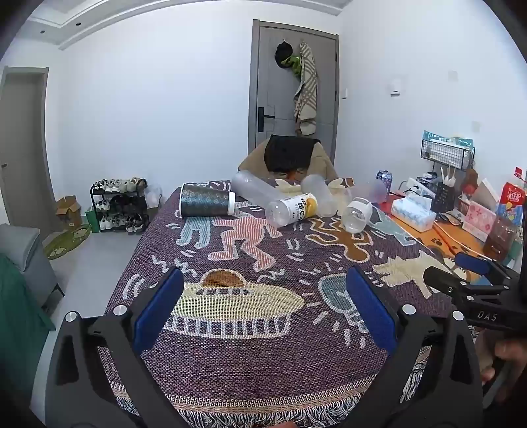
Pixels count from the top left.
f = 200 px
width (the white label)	2.2 in
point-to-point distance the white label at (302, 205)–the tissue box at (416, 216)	14.1 in
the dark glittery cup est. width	2.8 in
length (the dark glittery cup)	5.3 in
